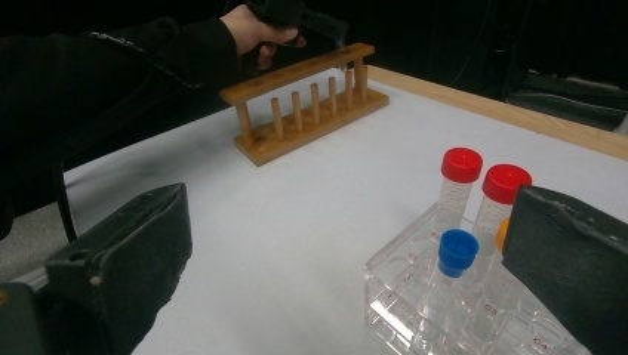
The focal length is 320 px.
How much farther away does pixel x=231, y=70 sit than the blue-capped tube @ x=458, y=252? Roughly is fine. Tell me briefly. The additional distance from the camera to pixel x=231, y=70, beyond the blue-capped tube @ x=458, y=252, is 24 cm.
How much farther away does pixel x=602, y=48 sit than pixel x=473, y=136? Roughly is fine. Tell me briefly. The additional distance from the camera to pixel x=602, y=48, beyond pixel x=473, y=136, is 124 cm.
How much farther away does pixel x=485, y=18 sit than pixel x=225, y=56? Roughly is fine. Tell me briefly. The additional distance from the camera to pixel x=485, y=18, beyond pixel x=225, y=56, is 94 cm.
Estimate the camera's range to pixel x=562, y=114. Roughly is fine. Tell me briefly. Along the camera's viewing axis, pixel x=562, y=114 is 156 cm out.
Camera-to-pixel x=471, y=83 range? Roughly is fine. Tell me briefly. From where the picture was taken, pixel x=471, y=83 is about 150 cm away.
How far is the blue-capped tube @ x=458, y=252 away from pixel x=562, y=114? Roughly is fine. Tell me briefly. The segment joining the blue-capped tube @ x=458, y=252 and pixel x=562, y=114 has a length of 185 cm.
